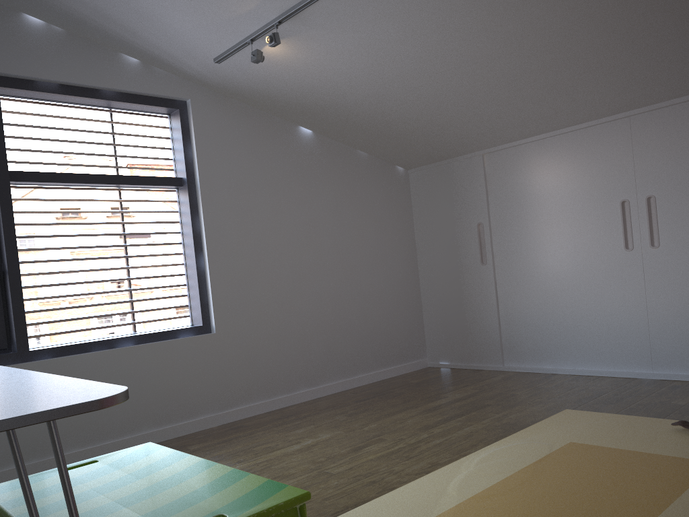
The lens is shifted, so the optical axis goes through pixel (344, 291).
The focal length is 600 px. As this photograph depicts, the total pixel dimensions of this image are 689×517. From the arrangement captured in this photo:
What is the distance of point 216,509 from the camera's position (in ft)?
4.11

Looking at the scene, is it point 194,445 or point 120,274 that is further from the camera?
point 120,274

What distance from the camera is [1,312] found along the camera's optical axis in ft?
10.5

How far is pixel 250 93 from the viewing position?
4.00 m

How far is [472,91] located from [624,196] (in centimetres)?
126

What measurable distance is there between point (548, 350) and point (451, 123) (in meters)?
1.83

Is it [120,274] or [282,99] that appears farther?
[282,99]

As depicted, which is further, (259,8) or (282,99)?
(282,99)

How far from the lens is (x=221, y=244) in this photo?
3.97 m

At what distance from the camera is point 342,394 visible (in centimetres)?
447

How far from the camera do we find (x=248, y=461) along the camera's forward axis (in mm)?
3012

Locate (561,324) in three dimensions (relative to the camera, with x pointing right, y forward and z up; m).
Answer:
(1.60, 4.39, -0.24)

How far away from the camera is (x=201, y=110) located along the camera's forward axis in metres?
3.92

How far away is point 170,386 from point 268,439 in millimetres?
748

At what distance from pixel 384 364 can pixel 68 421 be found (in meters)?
2.51

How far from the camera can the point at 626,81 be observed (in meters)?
3.51

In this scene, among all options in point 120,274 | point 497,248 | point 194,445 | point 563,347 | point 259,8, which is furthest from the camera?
point 497,248

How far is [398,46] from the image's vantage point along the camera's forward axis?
130 inches

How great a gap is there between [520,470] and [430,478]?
0.37 m

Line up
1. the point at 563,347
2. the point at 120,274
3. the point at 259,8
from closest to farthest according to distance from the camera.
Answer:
the point at 259,8 → the point at 120,274 → the point at 563,347

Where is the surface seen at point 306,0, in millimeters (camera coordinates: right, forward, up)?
(-186, 2912, 1422)

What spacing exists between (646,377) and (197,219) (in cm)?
315

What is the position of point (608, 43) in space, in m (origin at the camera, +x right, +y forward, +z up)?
(1.39, 3.13, 1.30)
